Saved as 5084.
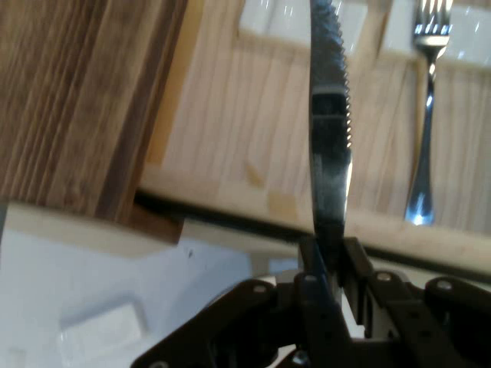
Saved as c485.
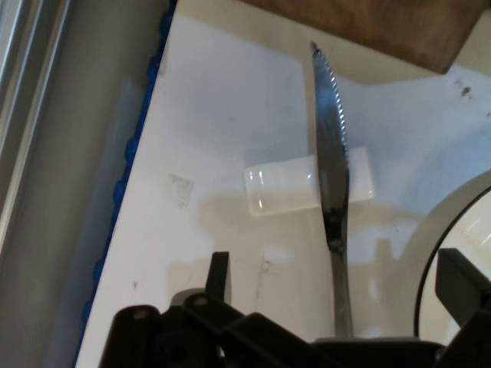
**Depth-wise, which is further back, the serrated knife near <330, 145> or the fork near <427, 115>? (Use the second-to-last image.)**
fork

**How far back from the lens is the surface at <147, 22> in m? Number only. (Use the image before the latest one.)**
0.310

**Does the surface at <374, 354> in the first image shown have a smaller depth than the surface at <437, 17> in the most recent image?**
yes

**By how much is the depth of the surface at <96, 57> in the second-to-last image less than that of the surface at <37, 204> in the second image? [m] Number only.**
0.128

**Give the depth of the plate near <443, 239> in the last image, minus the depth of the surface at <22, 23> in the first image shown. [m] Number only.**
-0.094

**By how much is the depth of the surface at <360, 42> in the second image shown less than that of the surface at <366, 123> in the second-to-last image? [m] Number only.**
0.120

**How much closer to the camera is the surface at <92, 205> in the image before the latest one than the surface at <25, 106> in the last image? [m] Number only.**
0.099

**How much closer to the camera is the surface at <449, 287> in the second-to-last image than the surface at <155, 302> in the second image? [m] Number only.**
0.169

